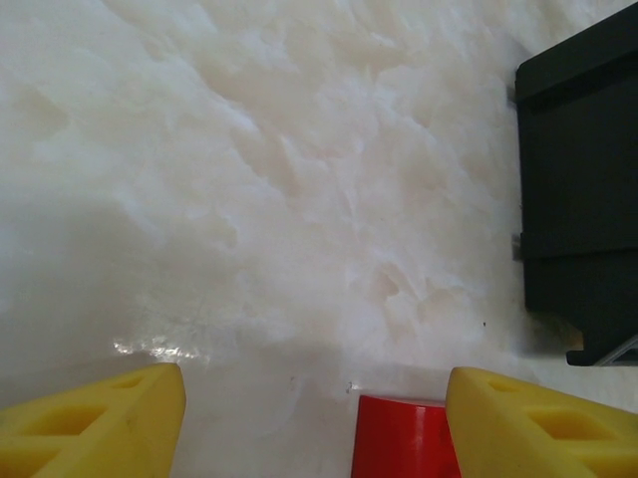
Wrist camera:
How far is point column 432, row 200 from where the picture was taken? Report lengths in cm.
Roughly 17.3cm from the viewpoint.
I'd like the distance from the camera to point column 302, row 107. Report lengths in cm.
Roughly 14.2cm from the viewpoint.
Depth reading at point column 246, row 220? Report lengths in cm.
12.3cm or so.
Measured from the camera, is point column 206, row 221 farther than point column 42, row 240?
yes
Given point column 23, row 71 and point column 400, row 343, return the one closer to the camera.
Point column 23, row 71 is nearer the lens.
